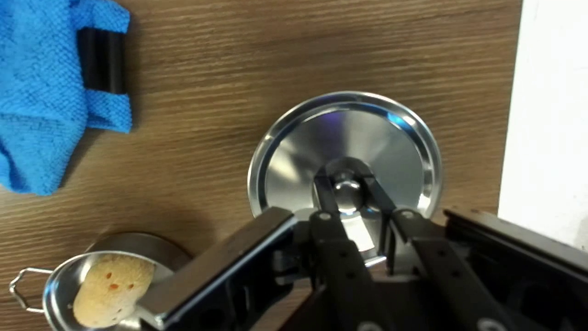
Does the wooden table @ (x=206, y=68) or the silver pot @ (x=141, y=244) sit farther from the camera?
Of the wooden table @ (x=206, y=68) and the silver pot @ (x=141, y=244), the more distant from the viewpoint is the silver pot.

Estimate the camera's range to the spot at (x=87, y=309). I need it in millimetres.
Looking through the camera, the spot at (x=87, y=309) is about 225 millimeters away.

camera to the silver lid @ (x=349, y=138) distance pls
I need it in millimetres.
The silver lid @ (x=349, y=138) appears at a camera distance of 180 millimeters.

Based on this photo, what's the distance between the wooden table @ (x=206, y=68) and the silver pot @ (x=141, y=244)? I need it in millimetres.
A straight line from the wooden table @ (x=206, y=68) to the silver pot @ (x=141, y=244) would be 118 millimeters long.

What depth does the camera see the spot at (x=112, y=75) at? I need it in millimetres.
The image puts the spot at (x=112, y=75) at a depth of 173 millimeters.

Tell me how far it is between the spot at (x=112, y=75) and the spot at (x=87, y=309). I need it in millimetres.
The direct distance between the spot at (x=112, y=75) and the spot at (x=87, y=309) works out to 157 millimeters.

distance from camera to the spot at (x=234, y=253)? I need it in millimetres.
Measured from the camera, the spot at (x=234, y=253) is 102 millimeters away.

Estimate the camera's range to the spot at (x=459, y=218). I need it in millimetres.
Measured from the camera, the spot at (x=459, y=218) is 123 millimeters away.

